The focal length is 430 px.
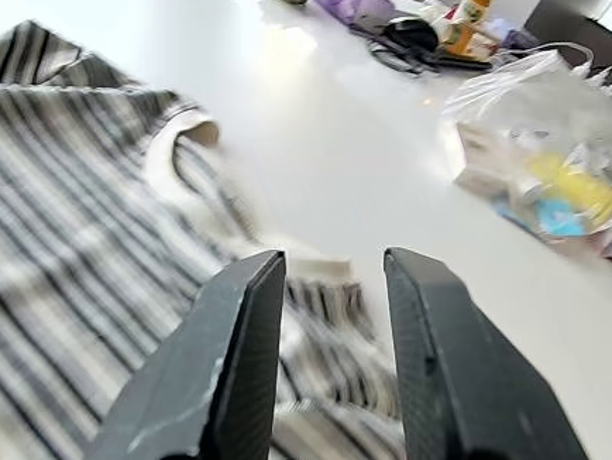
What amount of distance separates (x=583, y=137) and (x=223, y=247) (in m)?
0.43

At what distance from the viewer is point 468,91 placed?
0.45 m

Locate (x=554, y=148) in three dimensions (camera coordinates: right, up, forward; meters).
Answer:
(0.281, 0.092, 0.464)

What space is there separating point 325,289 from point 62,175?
6.07 inches

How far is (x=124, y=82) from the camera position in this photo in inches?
12.71

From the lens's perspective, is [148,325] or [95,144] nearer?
[148,325]

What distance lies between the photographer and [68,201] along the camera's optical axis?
0.23 metres

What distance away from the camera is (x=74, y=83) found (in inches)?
11.81

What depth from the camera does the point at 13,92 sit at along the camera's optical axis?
10.15 inches

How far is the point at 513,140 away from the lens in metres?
0.46

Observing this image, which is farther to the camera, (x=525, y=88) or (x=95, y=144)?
(x=525, y=88)

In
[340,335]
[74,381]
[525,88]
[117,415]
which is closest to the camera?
[117,415]

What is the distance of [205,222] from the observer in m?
0.25

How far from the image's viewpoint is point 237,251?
0.798 feet

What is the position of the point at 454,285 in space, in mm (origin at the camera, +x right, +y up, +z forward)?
(28, -10, 77)

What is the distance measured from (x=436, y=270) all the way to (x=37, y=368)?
0.513ft

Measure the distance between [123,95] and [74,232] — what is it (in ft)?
0.41

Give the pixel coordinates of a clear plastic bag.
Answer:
[554, 138]
